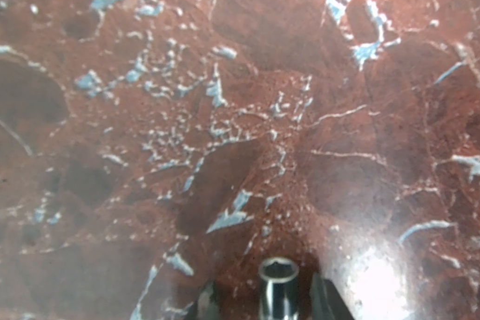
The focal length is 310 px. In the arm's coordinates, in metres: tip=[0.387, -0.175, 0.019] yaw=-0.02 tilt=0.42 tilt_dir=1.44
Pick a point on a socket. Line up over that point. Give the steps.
Socket: at (277, 311)
Spot straight below the gripper: (267, 293)
Gap right in the image ≈ 0.002 m
Gap up in the image ≈ 0.000 m
Image right, in the arm's axes = (cos(yaw), sin(yaw)) = (cos(-0.02), sin(-0.02)) = (1.000, -0.020)
Image up, in the arm's axes = (-sin(yaw), cos(yaw)) = (0.020, 1.000)
Move = gap right · image right + gap up · image up = 0.002 · (1.000, -0.020) + 0.000 · (0.020, 1.000) = (0.002, 0.000) m
Target = tip + move = (0.387, -0.175) + (0.002, 0.000) = (0.389, -0.175) m
Length of the move = √(0.002² + 0.000²) = 0.002 m
Lined up before the move (within 0.02 m)? 0.002 < 0.02, so yes
